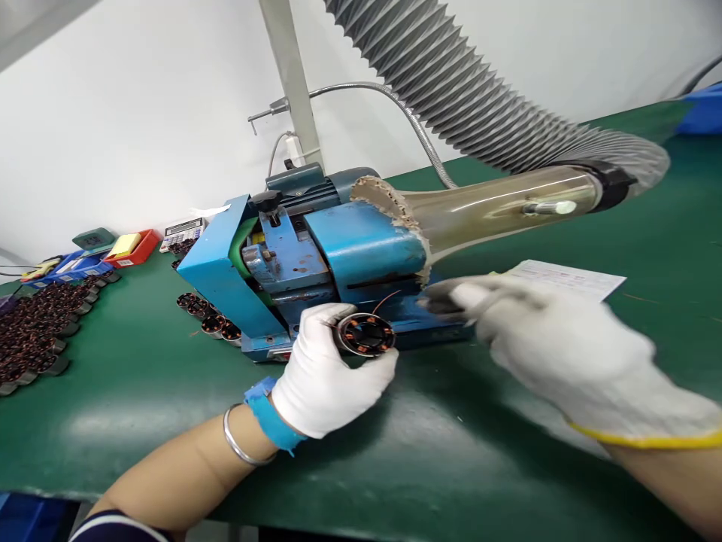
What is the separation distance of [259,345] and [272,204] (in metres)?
0.24

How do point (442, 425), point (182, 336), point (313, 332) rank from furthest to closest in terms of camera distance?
point (182, 336)
point (442, 425)
point (313, 332)

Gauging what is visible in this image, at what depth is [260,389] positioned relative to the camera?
210mm

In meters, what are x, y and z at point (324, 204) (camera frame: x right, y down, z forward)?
(-0.054, -0.148, 0.423)

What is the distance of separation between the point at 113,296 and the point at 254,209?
643mm

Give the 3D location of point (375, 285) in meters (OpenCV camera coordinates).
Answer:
(0.013, 0.019, 0.269)

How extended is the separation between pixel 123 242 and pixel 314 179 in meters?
0.70

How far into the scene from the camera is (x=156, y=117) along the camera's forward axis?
79.5cm

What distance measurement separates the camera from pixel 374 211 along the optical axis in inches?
11.32

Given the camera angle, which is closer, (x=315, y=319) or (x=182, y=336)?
(x=315, y=319)

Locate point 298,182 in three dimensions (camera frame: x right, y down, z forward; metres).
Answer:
(-0.093, -0.198, 0.403)

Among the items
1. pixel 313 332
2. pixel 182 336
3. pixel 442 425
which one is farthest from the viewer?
pixel 182 336

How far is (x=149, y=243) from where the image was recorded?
608 millimetres

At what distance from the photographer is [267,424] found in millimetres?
186

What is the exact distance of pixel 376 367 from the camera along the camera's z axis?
0.22 m

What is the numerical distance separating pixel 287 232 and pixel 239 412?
0.843 ft

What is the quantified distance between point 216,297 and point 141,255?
26.11 inches

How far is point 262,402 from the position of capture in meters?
0.20

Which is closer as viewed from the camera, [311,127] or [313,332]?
[313,332]

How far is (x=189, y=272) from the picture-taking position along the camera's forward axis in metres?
0.17

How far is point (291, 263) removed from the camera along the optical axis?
243 mm

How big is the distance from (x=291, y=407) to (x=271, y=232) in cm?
23.9
